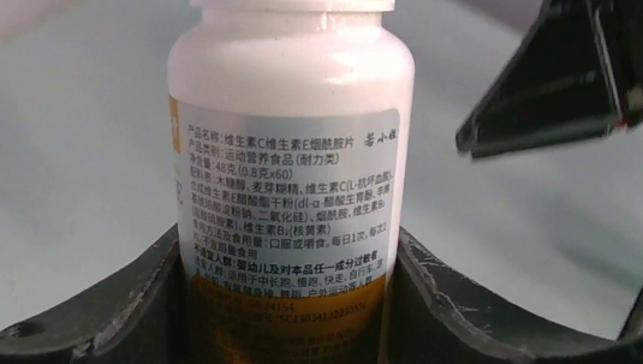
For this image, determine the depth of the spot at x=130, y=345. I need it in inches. 3.3 inches.
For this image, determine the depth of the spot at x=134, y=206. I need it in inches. 19.1 inches.
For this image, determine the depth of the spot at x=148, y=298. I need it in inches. 3.7 inches.
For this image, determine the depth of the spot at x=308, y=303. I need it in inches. 3.9 inches.
